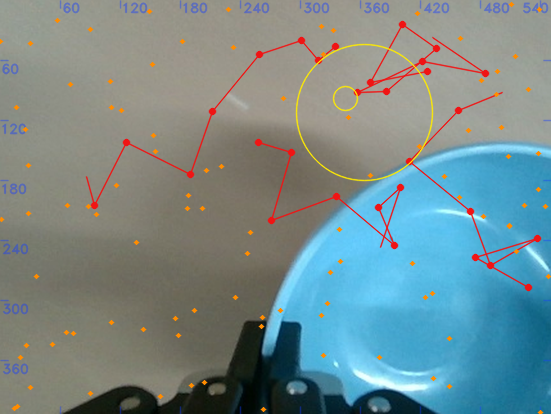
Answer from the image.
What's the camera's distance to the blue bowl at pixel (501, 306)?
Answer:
18.3cm
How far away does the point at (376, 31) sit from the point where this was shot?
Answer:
24.1cm
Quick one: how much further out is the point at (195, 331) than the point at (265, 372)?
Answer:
12.8cm
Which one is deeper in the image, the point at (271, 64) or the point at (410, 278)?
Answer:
the point at (271, 64)
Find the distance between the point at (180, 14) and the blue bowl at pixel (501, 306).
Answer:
18.6cm
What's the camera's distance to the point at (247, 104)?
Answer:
24.2cm
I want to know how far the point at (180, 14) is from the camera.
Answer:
22.9cm
